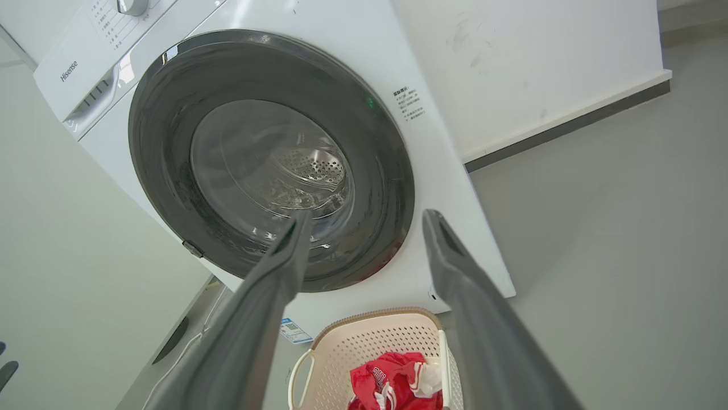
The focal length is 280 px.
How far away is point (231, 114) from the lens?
0.456 metres

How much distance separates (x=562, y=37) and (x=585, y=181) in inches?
17.11

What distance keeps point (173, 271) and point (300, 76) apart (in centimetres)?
130.9

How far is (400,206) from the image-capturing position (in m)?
0.449

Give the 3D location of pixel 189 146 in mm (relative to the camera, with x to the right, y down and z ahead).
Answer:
(-295, -99, 484)

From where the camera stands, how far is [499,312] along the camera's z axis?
7.0 centimetres

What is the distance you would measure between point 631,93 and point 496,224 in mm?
621

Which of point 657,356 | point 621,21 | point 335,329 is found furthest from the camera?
point 621,21

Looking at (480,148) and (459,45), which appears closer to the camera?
(459,45)

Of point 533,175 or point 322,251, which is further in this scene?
point 533,175

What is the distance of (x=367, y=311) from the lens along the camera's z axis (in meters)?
0.682

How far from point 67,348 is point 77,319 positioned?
3.81 inches

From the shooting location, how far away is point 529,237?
72.5 cm

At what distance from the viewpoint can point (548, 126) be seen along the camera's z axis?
943 mm

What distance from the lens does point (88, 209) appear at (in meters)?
1.081

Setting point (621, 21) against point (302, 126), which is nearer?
point (302, 126)

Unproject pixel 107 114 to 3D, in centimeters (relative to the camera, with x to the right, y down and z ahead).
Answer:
(-43.9, -15.4, 47.5)

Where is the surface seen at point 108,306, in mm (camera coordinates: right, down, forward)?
(-953, 390, 1037)

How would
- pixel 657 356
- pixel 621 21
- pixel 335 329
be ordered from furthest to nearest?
pixel 621 21, pixel 335 329, pixel 657 356

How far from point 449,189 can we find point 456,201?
0.088 ft

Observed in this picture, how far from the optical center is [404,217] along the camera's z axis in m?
0.458

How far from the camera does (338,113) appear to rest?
0.387 metres

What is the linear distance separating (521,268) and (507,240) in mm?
103
